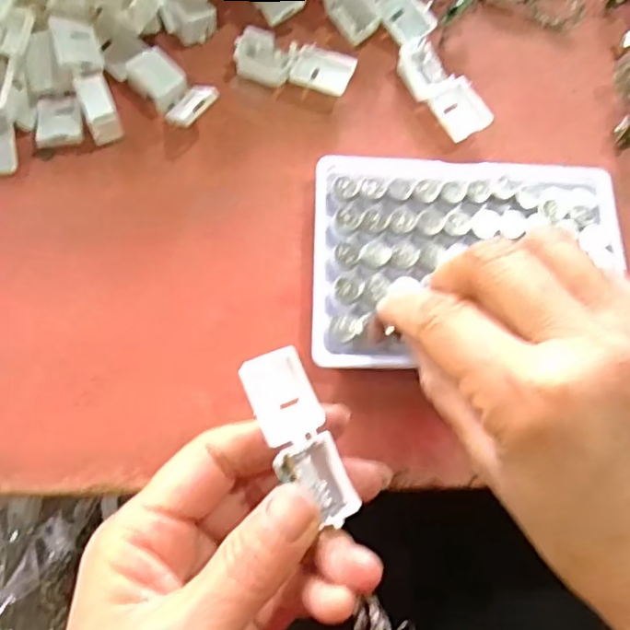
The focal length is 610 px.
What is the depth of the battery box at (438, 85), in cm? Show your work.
Edge pixels: (402, 45), (480, 131)
Real size ≈ 5.5 cm
Size in pixels = √((480 - 402)² + (131 - 45)²) = 116 px
Depth = focal length × real size / size in pixels = 610 × 5.5 / 116 = 28.9 cm
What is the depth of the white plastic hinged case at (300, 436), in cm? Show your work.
Edge pixels: (264, 354), (336, 528)
Real size ≈ 6.0 cm
Size in pixels = √((336 - 264)² + (528 - 354)²) = 188 px
Depth = focal length × real size / size in pixels = 610 × 6.0 / 188 = 19.5 cm
